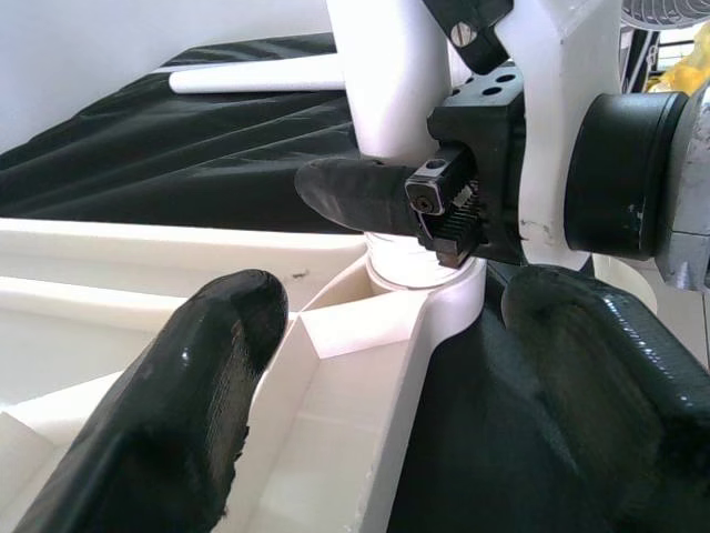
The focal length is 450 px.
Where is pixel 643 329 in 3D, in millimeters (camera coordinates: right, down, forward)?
(41, 9, 64)

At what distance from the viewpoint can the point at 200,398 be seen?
0.060 meters

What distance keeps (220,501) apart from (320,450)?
0.399ft

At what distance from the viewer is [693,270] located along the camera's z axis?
4.05 inches

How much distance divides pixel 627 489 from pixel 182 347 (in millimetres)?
66

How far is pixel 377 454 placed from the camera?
153 mm

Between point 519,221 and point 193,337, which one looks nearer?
point 193,337

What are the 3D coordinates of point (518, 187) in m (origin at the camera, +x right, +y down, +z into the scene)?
(0.042, -0.021, 0.118)

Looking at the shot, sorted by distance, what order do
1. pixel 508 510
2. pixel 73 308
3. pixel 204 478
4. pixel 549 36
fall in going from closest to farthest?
pixel 204 478
pixel 549 36
pixel 508 510
pixel 73 308

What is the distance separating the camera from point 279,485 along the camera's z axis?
0.175 m

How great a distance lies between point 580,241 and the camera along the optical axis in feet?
0.384

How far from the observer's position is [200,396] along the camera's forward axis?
0.198 ft

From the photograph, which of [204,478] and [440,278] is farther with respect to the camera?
[440,278]

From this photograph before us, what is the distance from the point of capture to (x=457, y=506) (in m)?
0.163

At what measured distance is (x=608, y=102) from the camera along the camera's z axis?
0.111 metres

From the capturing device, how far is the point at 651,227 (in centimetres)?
10.6

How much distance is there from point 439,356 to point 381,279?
0.047 meters

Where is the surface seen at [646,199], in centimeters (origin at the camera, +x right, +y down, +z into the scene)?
(6.7, -1.6, 10.3)

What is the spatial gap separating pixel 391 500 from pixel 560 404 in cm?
10.3

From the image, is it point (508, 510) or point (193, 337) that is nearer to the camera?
point (193, 337)

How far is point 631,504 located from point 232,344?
0.204 feet

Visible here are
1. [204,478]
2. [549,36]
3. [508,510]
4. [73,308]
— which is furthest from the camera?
[73,308]

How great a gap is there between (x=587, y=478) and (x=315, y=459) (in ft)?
0.420
